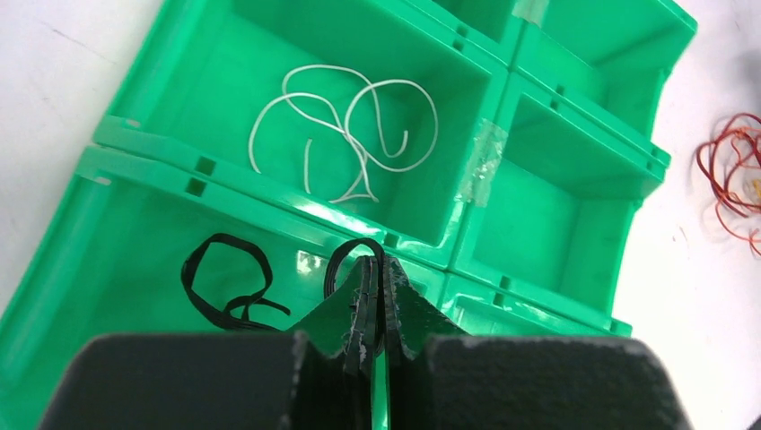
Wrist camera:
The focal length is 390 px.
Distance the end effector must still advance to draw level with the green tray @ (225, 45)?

Roughly 0.146 meters ahead of the tips.

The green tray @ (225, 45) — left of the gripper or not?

Yes.

